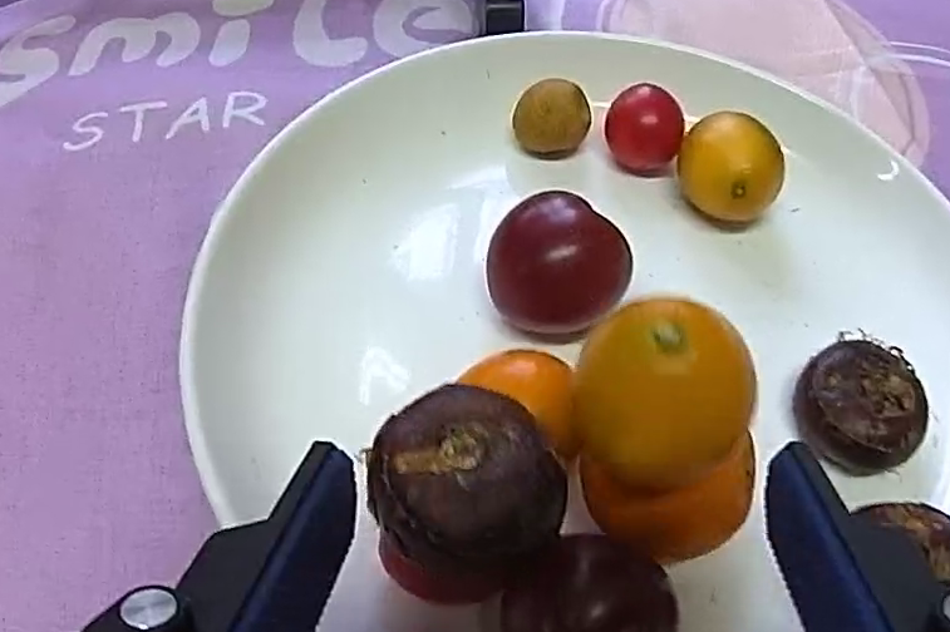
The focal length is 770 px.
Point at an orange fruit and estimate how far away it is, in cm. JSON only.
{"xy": [664, 376], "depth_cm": 14.6}
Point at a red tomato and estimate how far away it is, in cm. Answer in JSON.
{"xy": [643, 121], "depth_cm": 27.1}
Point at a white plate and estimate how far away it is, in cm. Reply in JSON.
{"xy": [335, 296], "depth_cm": 23.0}
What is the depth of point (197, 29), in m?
0.312
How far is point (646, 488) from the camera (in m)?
0.160
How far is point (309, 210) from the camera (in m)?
0.236
